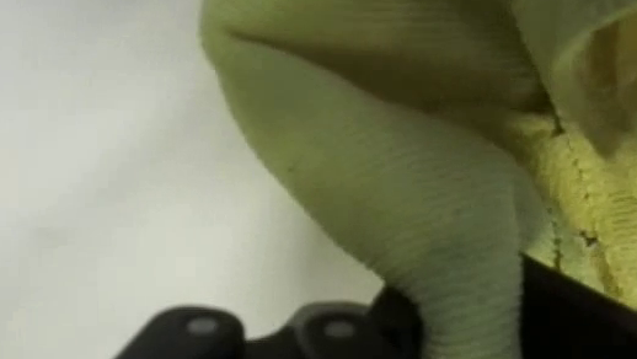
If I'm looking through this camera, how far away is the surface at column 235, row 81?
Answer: The camera is 17.2 cm from the surface at column 235, row 81.
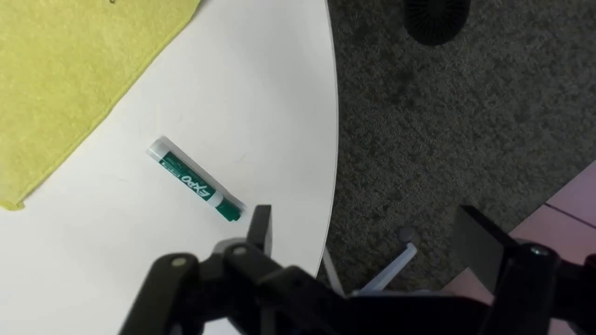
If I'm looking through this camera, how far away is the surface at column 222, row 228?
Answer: The camera is 40.6 cm from the surface at column 222, row 228.
